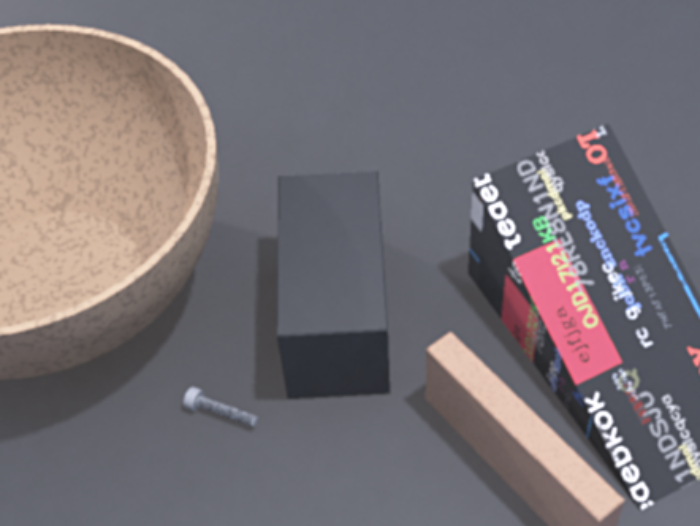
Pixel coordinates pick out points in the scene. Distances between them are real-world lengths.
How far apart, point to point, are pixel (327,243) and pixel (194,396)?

4.2 inches

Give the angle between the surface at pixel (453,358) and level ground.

1 deg

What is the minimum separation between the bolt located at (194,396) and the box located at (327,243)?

0.8 inches

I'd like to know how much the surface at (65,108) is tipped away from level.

64 deg

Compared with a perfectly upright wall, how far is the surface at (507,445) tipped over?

0 deg

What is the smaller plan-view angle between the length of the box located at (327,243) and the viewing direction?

2 deg

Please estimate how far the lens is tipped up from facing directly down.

38 deg

